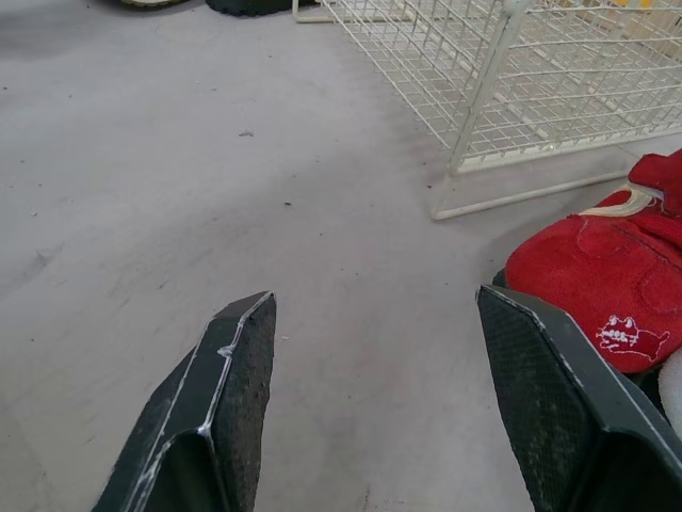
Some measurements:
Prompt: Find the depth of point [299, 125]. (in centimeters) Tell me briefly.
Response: By my estimate, point [299, 125] is 25.8 centimetres from the camera.

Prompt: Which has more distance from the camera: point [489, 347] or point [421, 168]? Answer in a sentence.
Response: Of the two, point [421, 168] and point [489, 347], the farther is point [421, 168].

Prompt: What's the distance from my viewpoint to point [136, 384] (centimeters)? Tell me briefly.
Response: Point [136, 384] sits 14.8 centimetres from the camera.

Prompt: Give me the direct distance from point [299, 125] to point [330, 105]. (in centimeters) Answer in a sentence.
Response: The actual distance between point [299, 125] and point [330, 105] is close to 3.3 centimetres.

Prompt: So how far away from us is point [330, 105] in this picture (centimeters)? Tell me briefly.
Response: In camera coordinates, point [330, 105] has a depth of 27.6 centimetres.

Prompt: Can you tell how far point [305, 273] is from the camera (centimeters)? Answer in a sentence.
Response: Seen from the camera, point [305, 273] lies at a depth of 18.7 centimetres.

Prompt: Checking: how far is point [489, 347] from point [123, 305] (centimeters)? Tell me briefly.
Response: Between point [489, 347] and point [123, 305], the distance is 13.9 centimetres.

